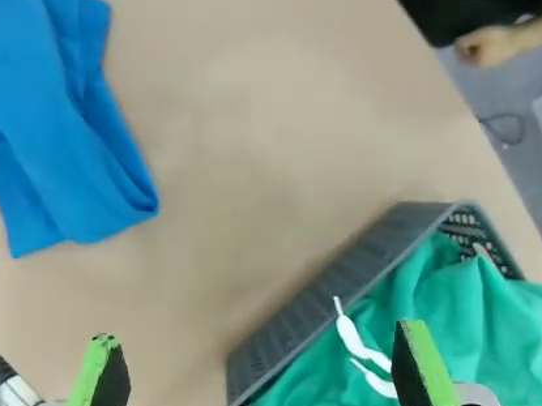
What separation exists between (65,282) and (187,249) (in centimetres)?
13.5

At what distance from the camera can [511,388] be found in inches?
16.42

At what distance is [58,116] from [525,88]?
165.4 cm

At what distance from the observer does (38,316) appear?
0.46 metres

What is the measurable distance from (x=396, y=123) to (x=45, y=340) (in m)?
0.45

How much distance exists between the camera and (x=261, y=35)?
0.48 meters

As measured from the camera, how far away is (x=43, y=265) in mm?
458

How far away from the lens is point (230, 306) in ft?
1.63

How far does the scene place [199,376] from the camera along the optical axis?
497 mm

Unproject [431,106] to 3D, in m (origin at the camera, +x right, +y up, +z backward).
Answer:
(0.182, 0.112, -0.517)

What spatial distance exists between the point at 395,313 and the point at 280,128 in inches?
8.77

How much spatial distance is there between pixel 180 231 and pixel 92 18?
23.6 centimetres

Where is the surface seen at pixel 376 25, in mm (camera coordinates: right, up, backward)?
(116, 198, -497)

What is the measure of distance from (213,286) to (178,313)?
48 mm

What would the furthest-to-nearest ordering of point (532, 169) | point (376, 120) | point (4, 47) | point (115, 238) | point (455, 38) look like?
point (532, 169) > point (455, 38) > point (376, 120) > point (115, 238) > point (4, 47)

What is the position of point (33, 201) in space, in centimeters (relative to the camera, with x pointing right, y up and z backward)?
(-23.3, 0.4, -42.9)

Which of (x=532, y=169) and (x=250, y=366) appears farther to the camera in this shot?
(x=532, y=169)

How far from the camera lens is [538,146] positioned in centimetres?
157.8

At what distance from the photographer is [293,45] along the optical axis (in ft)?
1.59

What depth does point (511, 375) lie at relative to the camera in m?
0.42

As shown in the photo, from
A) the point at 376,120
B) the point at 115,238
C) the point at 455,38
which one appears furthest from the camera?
the point at 455,38

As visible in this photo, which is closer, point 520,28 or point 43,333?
point 43,333
